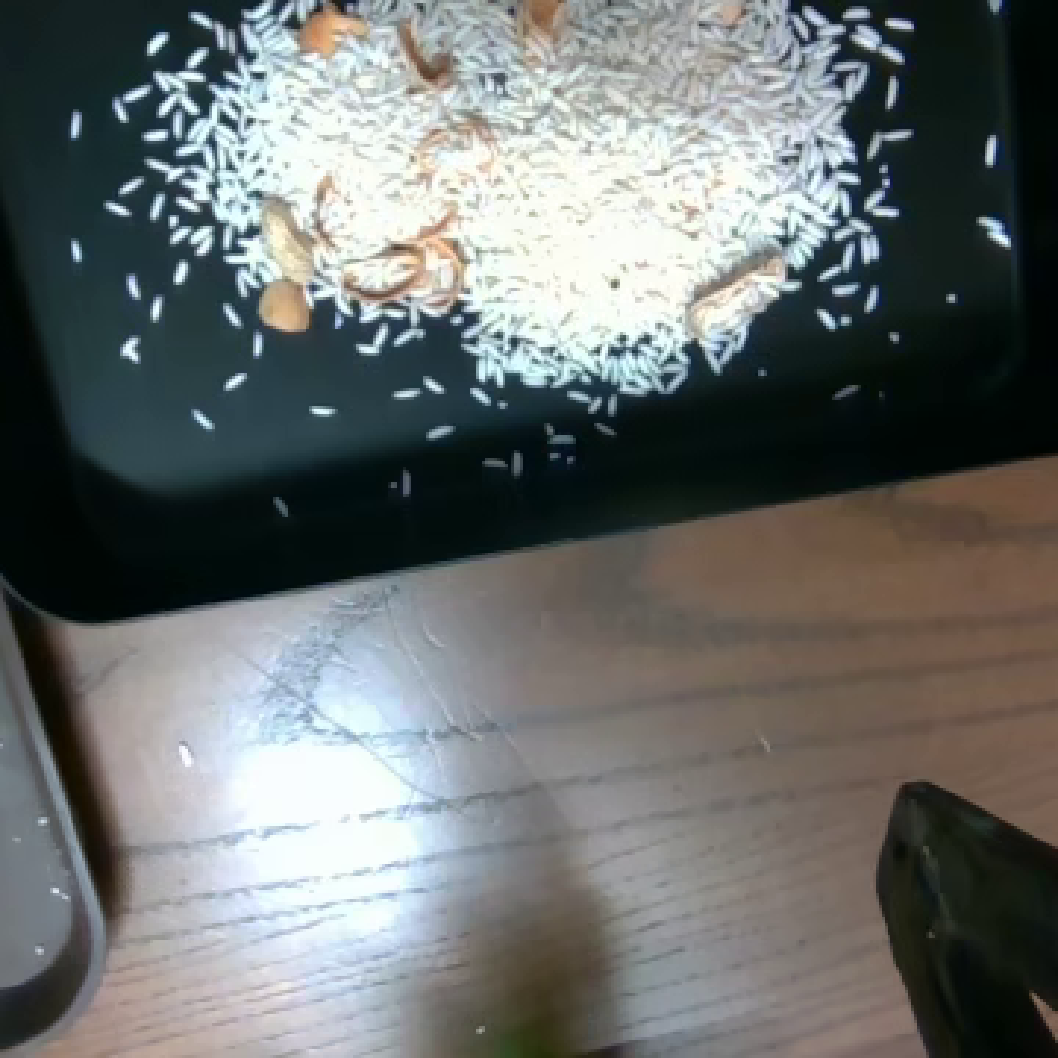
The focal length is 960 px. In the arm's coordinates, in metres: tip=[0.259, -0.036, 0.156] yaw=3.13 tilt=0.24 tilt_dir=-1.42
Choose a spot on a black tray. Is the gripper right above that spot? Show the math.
Black tray: at (1003, 383)
Where the gripper would land: (416, 555)
Error right in the picture ≈ 0.150 m
Error up in the picture ≈ 0.042 m
Picture right, in the arm's axes = (cos(yaw), sin(yaw)) = (cos(3.13), sin(3.13)) = (-1.000, 0.012)
Picture up, in the arm's axes = (-sin(yaw), cos(yaw)) = (-0.012, -1.000)
Move = error right × picture right + error up × picture up = 0.150 × (-1.000, 0.012) + 0.042 × (-0.012, -1.000) = (-0.151, -0.040) m
Goal = tip + move = (0.259, -0.036) + (-0.151, -0.040) = (0.108, -0.076) m
Length of the move = √((-0.151)² + (-0.040)²) = 0.156 m
Lined up (within 0.02 m)? 0.156 ≥ 0.02, so no
